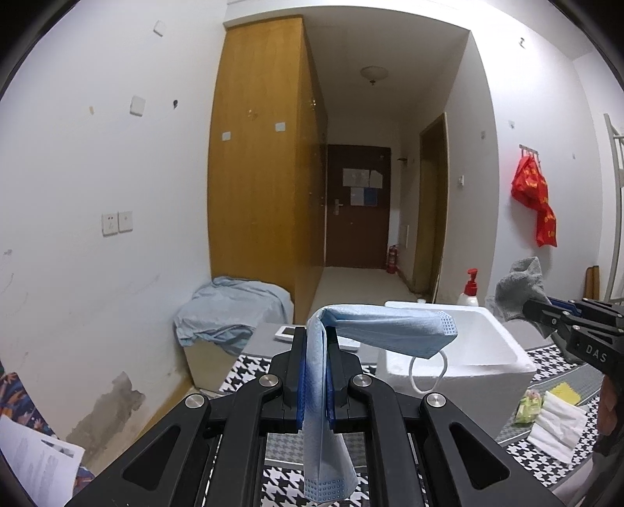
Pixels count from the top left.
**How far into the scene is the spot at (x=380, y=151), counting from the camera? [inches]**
~135.8 inches

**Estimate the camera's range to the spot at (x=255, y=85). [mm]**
~1178 millimetres

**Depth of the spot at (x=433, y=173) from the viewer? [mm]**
~2413 millimetres

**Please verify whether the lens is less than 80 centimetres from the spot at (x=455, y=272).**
No

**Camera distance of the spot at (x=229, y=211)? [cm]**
~142.7 centimetres

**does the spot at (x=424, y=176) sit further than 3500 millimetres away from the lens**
No

